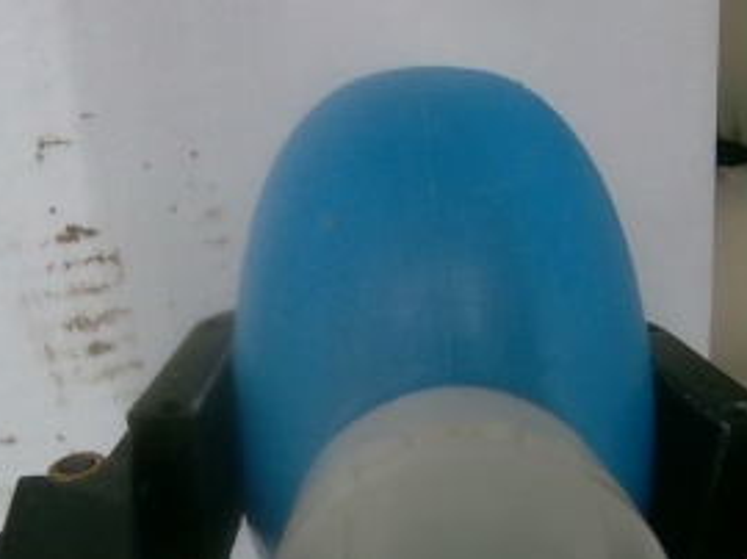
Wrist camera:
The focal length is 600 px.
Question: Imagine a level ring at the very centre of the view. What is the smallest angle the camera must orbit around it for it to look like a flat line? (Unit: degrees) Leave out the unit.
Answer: 81

